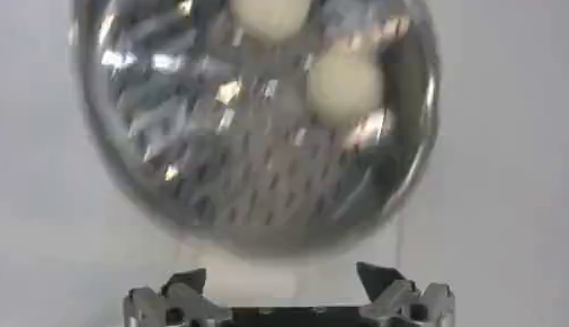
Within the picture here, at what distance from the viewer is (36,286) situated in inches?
14.65

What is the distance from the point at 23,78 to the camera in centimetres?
40.0

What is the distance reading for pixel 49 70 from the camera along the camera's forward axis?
0.412 meters

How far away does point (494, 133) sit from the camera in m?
0.596

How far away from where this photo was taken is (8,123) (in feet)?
1.270

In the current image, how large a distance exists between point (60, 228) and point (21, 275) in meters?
0.061

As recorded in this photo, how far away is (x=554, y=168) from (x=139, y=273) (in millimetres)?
650

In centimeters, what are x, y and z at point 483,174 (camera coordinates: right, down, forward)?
(32.3, 1.8, 60.8)

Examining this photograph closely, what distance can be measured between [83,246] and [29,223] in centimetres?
6.0

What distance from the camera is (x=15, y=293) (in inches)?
14.31

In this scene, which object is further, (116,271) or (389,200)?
(116,271)

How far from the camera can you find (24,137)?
39.1 cm

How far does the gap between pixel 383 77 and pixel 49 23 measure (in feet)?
1.250

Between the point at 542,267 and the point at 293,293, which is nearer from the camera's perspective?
the point at 293,293

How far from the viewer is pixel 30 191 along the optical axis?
385 millimetres

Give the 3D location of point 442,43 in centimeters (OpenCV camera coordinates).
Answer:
(24.6, -18.7, 59.7)

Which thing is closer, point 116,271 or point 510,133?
point 116,271
